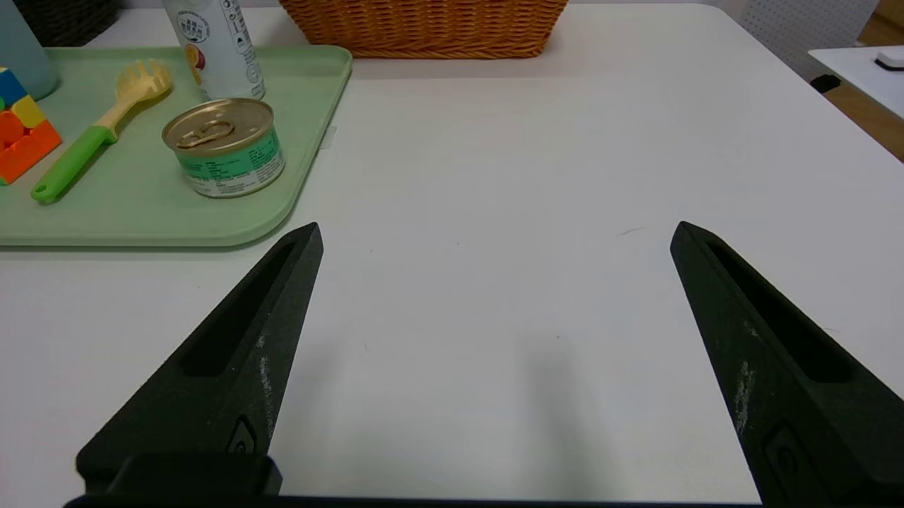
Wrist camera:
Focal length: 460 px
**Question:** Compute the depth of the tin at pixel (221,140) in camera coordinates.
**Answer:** Its depth is about 26.8 cm.

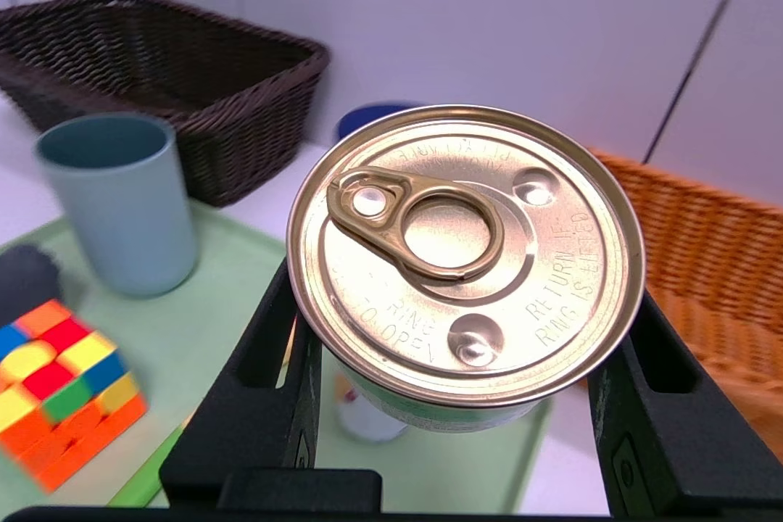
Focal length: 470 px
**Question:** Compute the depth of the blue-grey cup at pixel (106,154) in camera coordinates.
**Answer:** Its depth is about 29.6 cm.

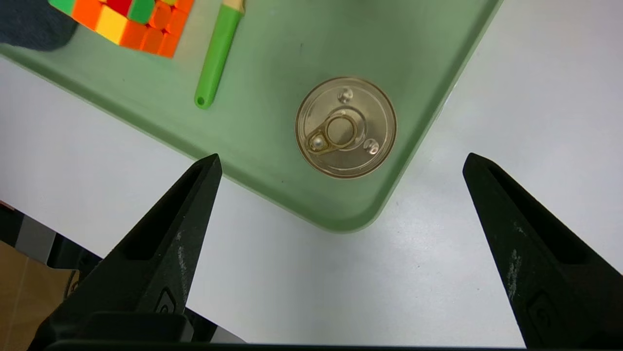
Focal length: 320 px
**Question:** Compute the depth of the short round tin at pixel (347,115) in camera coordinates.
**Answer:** Its depth is about 20.0 cm.

